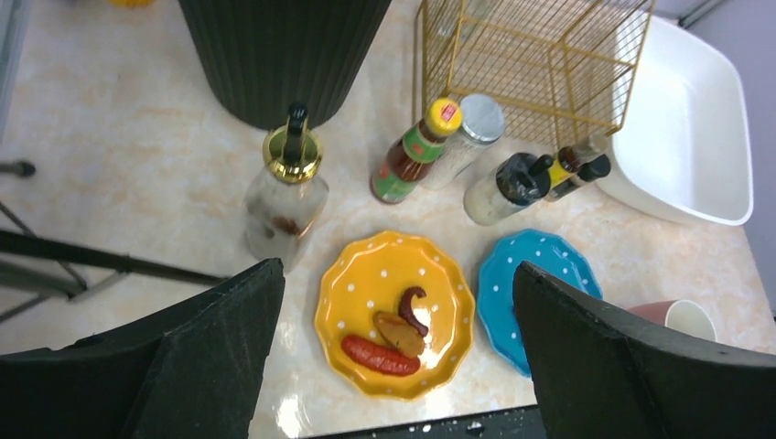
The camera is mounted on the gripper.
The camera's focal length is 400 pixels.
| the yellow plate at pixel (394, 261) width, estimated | 19.0 centimeters |
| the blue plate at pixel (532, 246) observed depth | 56.0 centimeters |
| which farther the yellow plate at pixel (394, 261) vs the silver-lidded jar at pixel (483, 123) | the yellow plate |
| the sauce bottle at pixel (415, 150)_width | 4.2 centimeters |
